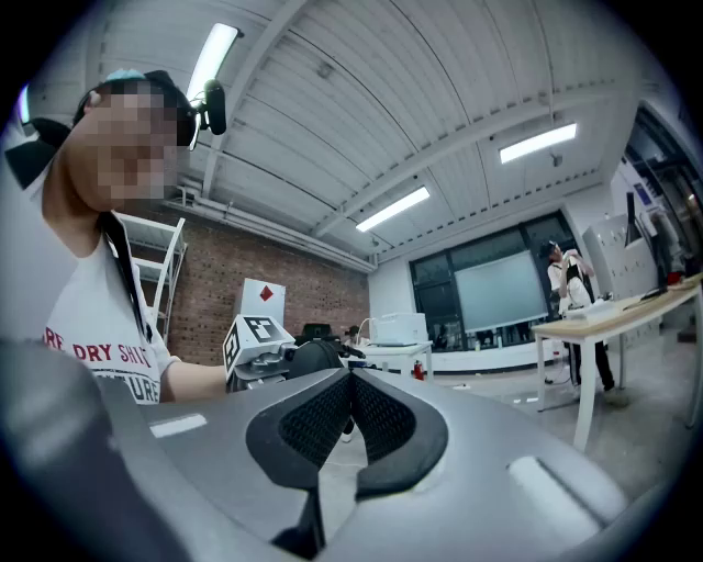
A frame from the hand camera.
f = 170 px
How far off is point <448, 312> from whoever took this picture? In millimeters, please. About 3036 millimeters.
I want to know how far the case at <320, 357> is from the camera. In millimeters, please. I'd say 161 millimeters.
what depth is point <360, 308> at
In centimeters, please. That's 383.3 centimeters.
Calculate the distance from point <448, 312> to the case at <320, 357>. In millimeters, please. That's roughly 3527 millimeters.
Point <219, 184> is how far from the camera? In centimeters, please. It's about 179.7 centimeters away.
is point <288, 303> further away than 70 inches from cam yes
